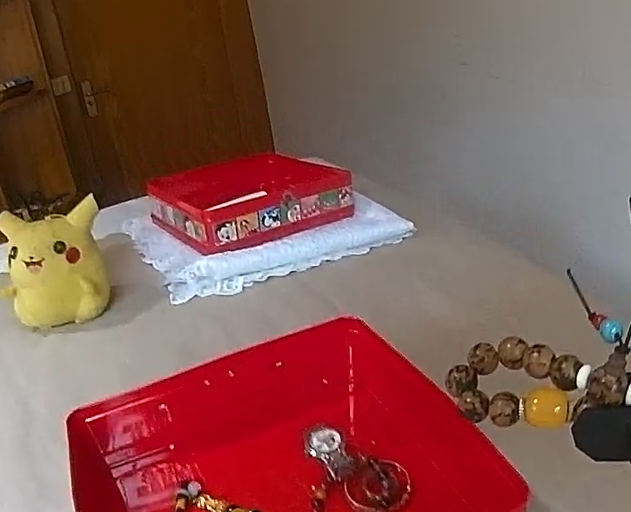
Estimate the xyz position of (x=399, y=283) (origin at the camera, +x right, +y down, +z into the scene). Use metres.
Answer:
(0.099, 0.030, 0.625)

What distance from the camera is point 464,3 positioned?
128.2 cm

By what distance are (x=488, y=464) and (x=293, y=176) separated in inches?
24.23

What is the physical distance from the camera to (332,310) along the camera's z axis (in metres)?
0.581

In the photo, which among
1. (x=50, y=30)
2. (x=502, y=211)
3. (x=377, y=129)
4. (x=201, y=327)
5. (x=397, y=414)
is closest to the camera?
(x=397, y=414)

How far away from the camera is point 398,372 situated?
38.4cm

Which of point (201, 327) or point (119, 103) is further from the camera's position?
point (119, 103)

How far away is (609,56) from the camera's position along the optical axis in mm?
953

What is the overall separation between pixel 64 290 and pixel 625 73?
1.096 m

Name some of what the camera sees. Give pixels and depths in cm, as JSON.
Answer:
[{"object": "red box", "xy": [251, 202], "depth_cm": 69.1}, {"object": "yellow plush toy", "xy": [55, 271], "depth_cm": 55.6}, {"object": "red tray", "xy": [157, 433], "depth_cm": 39.0}, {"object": "watch", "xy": [325, 446], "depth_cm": 36.6}]

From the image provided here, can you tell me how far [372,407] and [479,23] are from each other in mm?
1195

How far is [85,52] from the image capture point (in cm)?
225.2

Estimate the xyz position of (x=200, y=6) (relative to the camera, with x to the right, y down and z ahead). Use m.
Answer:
(-0.510, -1.284, 2.432)

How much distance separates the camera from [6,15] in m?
1.753

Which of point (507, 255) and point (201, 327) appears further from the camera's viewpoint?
point (507, 255)

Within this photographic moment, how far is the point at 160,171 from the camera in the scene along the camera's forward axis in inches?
103.16

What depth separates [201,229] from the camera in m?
0.682

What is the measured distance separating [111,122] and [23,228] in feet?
6.761
